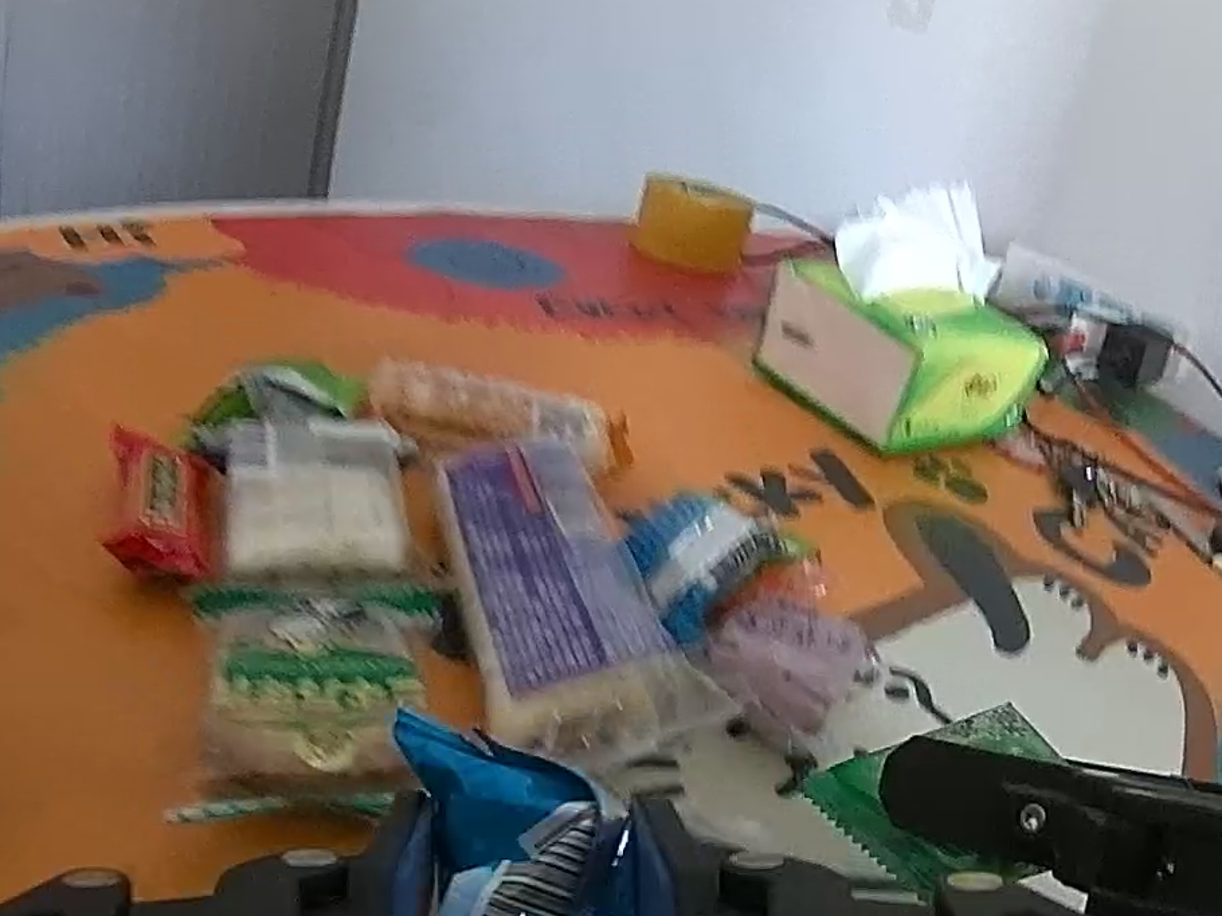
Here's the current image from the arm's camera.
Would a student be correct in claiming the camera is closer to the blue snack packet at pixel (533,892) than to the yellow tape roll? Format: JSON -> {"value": "yes"}
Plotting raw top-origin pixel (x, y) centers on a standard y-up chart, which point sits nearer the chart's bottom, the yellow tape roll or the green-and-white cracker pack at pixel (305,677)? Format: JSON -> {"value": "the yellow tape roll"}
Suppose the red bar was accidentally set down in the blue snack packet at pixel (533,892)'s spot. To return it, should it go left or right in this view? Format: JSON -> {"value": "left"}
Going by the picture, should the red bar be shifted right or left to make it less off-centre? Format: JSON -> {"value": "right"}
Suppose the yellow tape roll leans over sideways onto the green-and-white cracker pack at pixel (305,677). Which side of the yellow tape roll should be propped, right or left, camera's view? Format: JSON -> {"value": "left"}
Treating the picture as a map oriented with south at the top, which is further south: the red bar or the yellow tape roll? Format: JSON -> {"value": "the yellow tape roll"}
